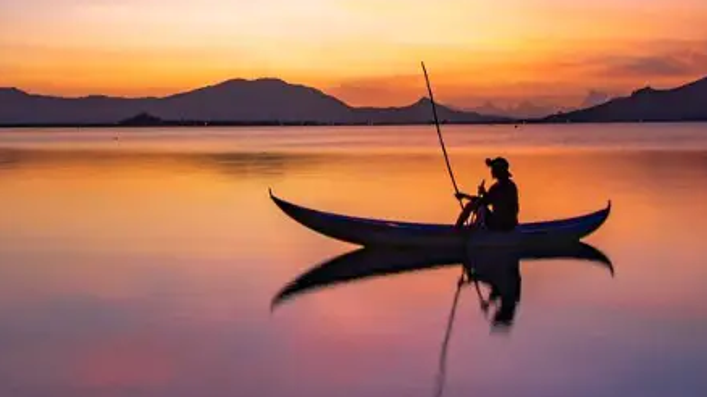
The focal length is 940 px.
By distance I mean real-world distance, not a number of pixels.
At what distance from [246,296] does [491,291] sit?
581 cm

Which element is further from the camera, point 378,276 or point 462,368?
point 378,276

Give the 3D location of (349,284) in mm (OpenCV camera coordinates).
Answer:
(-146, 2094, 23393)

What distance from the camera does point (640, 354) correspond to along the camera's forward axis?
16.9 m

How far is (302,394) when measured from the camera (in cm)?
1387

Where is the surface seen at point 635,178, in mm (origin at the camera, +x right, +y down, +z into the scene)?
(17577, -1366, 61772)

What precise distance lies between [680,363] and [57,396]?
390 inches

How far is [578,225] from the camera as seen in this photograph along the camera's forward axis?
1121 inches

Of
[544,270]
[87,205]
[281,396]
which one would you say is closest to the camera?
[281,396]

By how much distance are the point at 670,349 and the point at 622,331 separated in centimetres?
149

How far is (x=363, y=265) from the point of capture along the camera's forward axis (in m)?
26.2

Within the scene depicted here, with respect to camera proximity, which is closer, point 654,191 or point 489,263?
point 489,263

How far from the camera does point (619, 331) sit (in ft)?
61.5

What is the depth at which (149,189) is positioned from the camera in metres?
51.4

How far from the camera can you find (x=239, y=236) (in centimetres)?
3247

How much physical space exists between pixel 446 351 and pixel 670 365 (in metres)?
3.59

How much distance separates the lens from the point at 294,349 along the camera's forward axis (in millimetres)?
16816

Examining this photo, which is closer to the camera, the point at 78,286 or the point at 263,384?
the point at 263,384

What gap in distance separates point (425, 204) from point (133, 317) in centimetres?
2736

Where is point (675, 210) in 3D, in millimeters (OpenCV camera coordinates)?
(13342, 436, 41267)

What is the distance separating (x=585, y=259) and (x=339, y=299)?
9.44 metres

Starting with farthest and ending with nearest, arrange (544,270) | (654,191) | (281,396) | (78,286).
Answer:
(654,191) → (544,270) → (78,286) → (281,396)

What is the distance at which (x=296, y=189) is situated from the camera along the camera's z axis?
173ft
